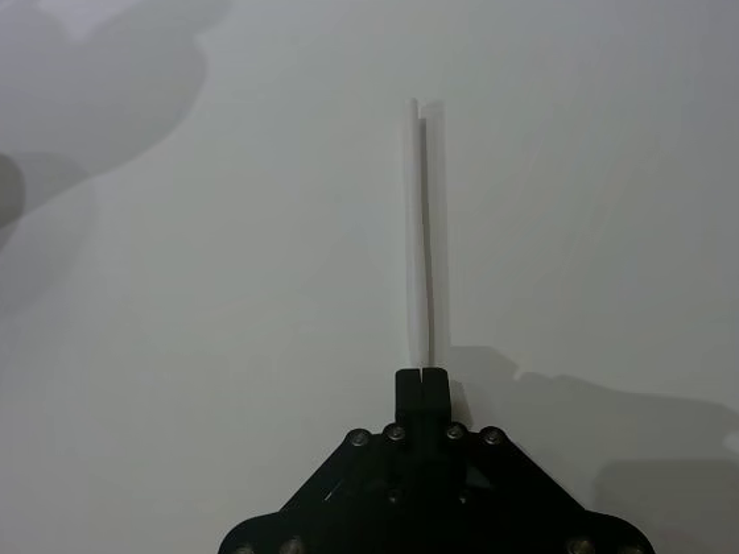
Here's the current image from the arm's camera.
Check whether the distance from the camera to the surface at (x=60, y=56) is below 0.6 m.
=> Yep
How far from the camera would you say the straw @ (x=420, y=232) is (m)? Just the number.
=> 0.201
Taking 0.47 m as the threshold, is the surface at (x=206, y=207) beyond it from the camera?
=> Nope
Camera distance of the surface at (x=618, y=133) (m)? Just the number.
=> 0.214
